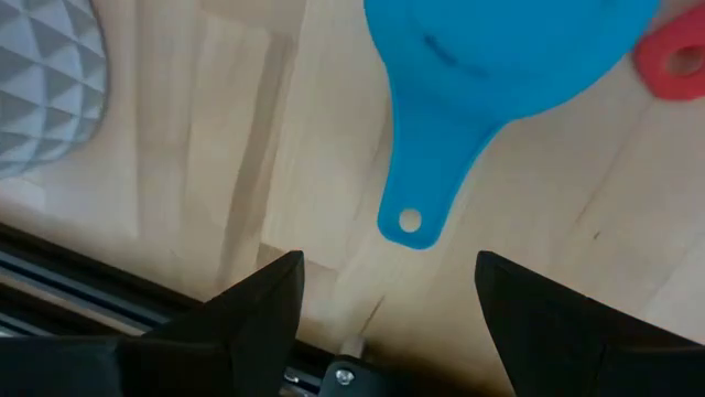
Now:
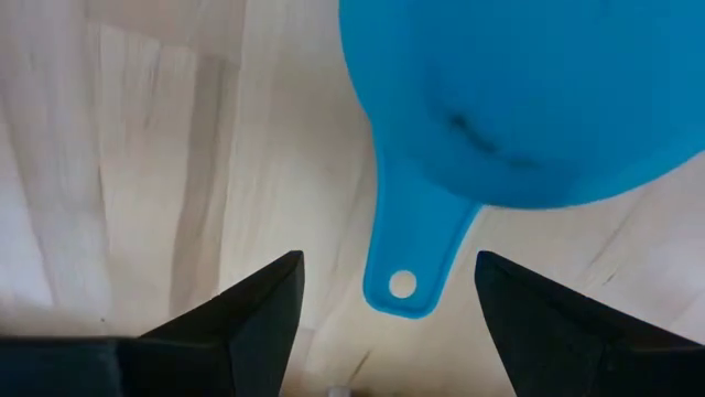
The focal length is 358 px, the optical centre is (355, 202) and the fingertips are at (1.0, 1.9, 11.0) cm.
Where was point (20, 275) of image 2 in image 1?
[121, 207]
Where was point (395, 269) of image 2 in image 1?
[405, 206]
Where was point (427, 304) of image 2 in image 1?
[432, 236]
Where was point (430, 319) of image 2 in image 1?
[434, 250]
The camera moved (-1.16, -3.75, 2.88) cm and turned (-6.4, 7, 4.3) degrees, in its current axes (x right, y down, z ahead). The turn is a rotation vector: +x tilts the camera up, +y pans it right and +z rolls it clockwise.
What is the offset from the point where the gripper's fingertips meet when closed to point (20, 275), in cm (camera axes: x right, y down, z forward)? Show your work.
In image 1: (121, 207)
Lens distortion: small
Corrected for the turn = (121, 207) rotated by (6.4, -7, -4.3) degrees = (52, 187)
Shift in y = 187 - 275 = -88 px
Pixels from centre = 187 - 202 = -15 px
Depth = (focal length * move down - pixels from centre * move ahead) / shift = (358 * (-3.75) - (-15) * 2.88) / (-88) = (-1342.5 - (-43.2)) / (-88) = -1299.3 / (-88) = 14.8 cm
Right of the camera ~ -14.0 cm
Down from the camera ~ 3.0 cm
Offset = (right, down, depth) - fingertips = (-14.0, 3.0, 14.8) - (1.0, 1.9, 11.0) = (-15.0, 1.1, 3.8) cm
Between the fingers? no
